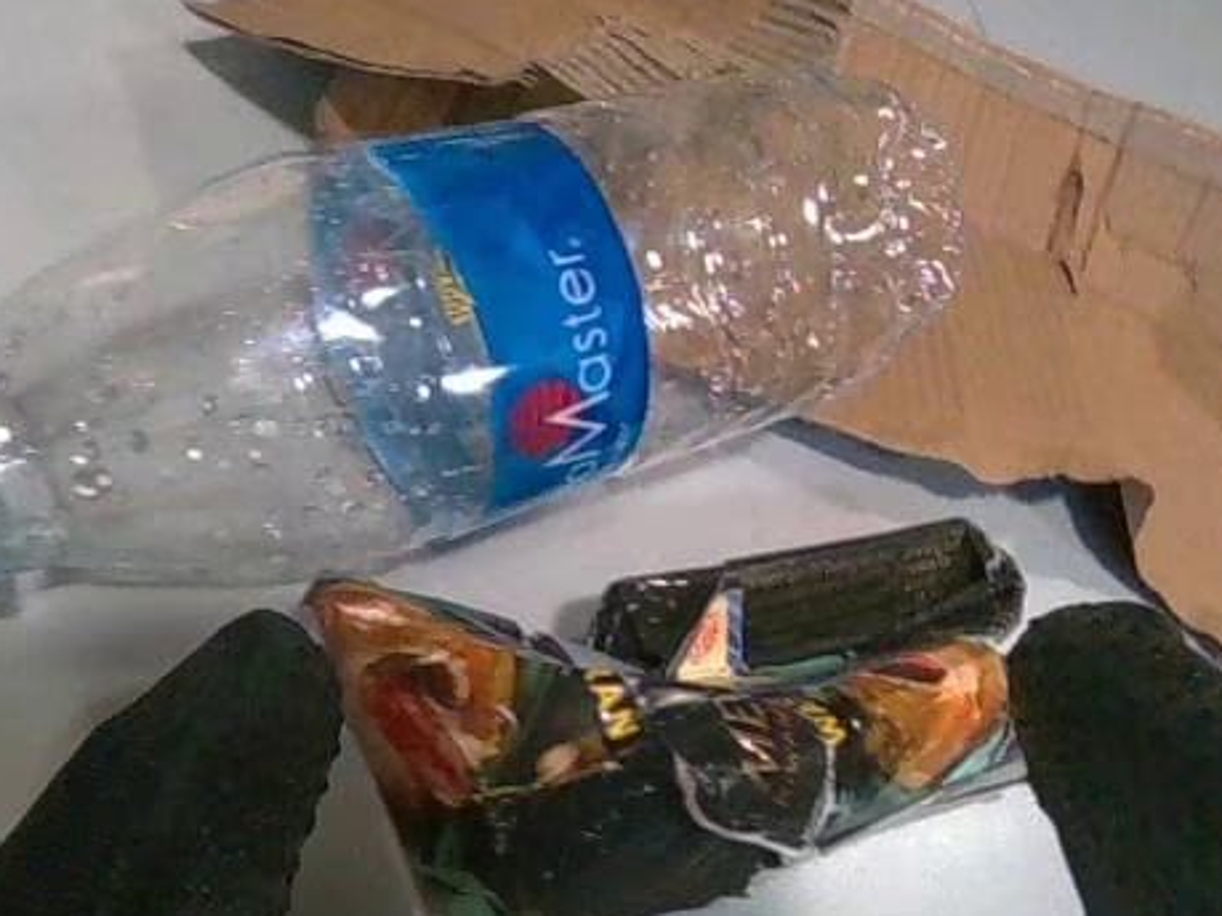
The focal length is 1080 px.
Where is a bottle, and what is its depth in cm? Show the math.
Position in the image: (328, 366)
Endpoints: (295, 153), (434, 539)
Span in pixels = √((434 - 295)² + (539 - 153)²) = 410 px
True span ≈ 5.1 cm
Depth = focal length × true span / span in pixels = 1080 × 5.1 / 410 = 13.4 cm
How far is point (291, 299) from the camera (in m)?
0.124
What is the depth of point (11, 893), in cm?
6.4
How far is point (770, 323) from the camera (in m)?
0.155
